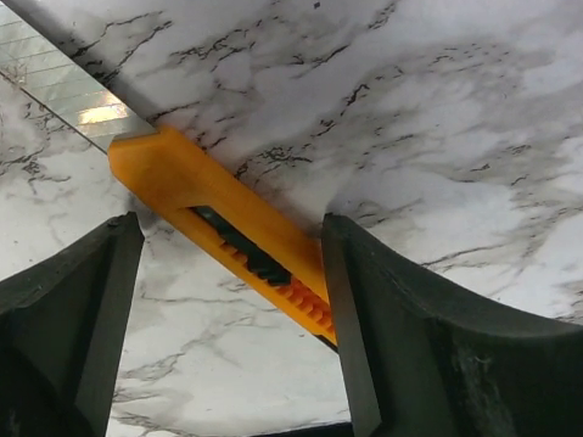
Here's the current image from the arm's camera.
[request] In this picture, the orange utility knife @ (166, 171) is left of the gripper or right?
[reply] The orange utility knife @ (166, 171)? left.
